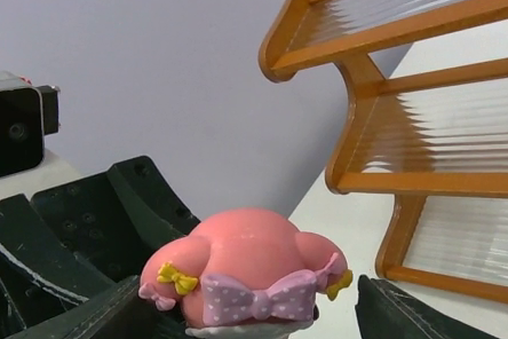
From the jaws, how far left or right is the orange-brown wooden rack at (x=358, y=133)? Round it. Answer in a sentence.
Seen from the wrist camera, the orange-brown wooden rack at (x=358, y=133) is offset from the fingertips by 11 centimetres right.
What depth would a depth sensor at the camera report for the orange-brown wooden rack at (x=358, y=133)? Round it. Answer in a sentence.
The depth of the orange-brown wooden rack at (x=358, y=133) is 49 centimetres.
